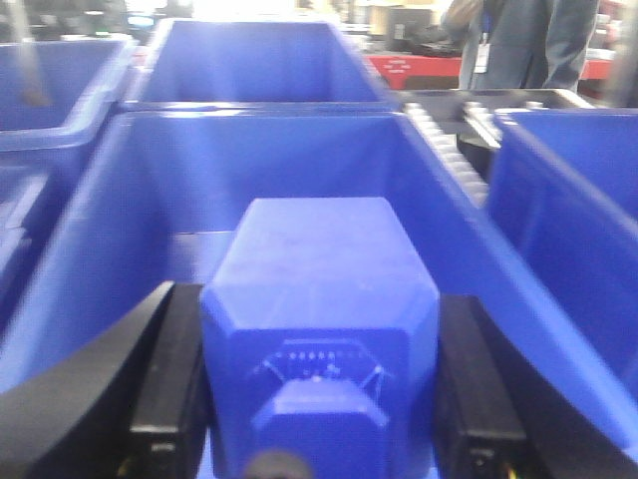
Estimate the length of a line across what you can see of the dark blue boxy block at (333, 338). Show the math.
Physical span ≈ 4.1 cm
Edges: (203, 338), (437, 338)
Apparent span = 437 − 203 = 234 px
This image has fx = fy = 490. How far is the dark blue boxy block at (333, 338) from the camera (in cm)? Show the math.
Depth = focal length × physical span / apparent span = 490 × 4.1 / 234 = 8.6 cm
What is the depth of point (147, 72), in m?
0.676
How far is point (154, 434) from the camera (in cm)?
7.6
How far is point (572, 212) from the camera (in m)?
0.489
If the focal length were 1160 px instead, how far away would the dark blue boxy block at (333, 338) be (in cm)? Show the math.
Depth = focal length × physical span / apparent span = 1160 × 4.1 / 234 = 20.3 cm
